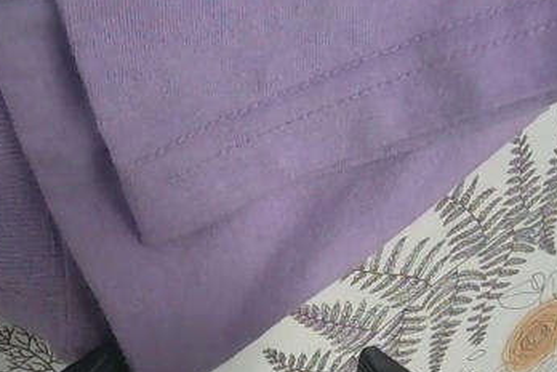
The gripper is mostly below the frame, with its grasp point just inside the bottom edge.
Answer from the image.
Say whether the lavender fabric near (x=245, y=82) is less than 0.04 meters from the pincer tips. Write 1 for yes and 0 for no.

0

